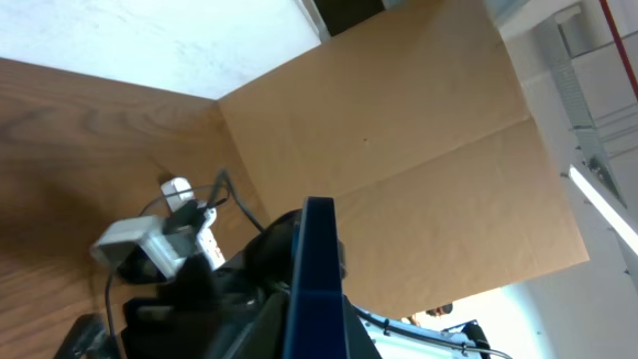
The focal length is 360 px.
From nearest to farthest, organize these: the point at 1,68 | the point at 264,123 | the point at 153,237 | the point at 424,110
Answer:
1. the point at 153,237
2. the point at 1,68
3. the point at 424,110
4. the point at 264,123

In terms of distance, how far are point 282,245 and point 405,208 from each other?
28.78 inches

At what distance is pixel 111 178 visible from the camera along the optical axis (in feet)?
1.821

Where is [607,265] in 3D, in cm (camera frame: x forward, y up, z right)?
(298.5, -72.2, 241.1)

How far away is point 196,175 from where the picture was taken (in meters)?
0.796

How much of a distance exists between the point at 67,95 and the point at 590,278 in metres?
3.780

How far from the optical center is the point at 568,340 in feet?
10.211

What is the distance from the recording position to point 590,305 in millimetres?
3046

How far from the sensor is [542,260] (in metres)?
0.926

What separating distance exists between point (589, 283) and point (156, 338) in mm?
3752

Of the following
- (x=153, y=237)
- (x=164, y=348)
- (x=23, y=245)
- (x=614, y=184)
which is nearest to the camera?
(x=153, y=237)

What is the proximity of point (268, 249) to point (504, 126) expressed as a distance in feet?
2.648

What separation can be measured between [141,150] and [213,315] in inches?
20.44

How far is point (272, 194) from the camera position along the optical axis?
1.053m

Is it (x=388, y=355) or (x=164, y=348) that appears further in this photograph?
(x=388, y=355)

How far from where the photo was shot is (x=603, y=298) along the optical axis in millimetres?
3017

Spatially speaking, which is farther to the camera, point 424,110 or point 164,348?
point 424,110

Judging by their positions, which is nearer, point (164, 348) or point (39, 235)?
point (164, 348)

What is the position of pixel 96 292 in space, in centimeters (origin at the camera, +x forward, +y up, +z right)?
(44.7, -14.5, -28.6)

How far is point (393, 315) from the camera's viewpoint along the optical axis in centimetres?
101.3

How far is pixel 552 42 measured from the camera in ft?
9.303

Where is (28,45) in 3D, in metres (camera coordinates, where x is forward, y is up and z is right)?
(0.460, 0.176, -0.382)

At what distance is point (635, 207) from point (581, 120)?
0.753m
